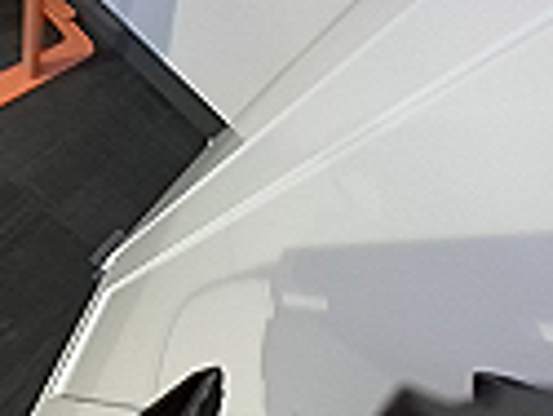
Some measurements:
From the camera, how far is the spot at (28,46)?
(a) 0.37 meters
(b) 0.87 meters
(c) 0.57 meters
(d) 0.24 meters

b

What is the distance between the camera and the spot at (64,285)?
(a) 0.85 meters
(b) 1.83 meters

a

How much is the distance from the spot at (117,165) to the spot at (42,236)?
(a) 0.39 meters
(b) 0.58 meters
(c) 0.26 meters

c

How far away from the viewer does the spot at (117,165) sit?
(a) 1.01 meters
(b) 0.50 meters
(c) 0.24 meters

a

